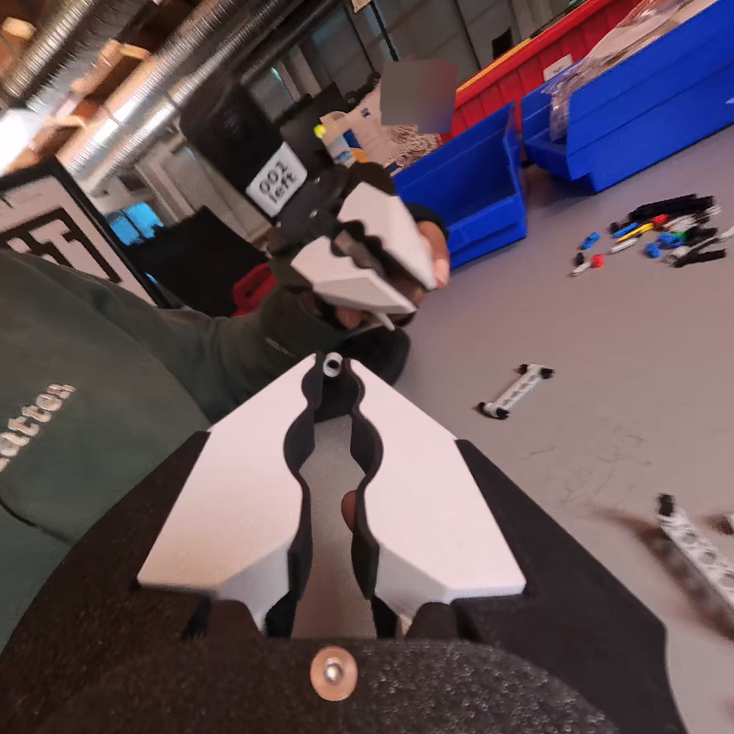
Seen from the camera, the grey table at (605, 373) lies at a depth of twenty-four centimetres.
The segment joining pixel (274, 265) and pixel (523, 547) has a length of twenty-three centimetres.
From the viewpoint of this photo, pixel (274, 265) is twenty-six centimetres away.
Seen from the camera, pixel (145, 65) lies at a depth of four hundred seventy-seven centimetres.
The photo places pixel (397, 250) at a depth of nineteen centimetres.
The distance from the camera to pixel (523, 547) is seven centimetres.
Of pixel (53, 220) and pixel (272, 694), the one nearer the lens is pixel (272, 694).
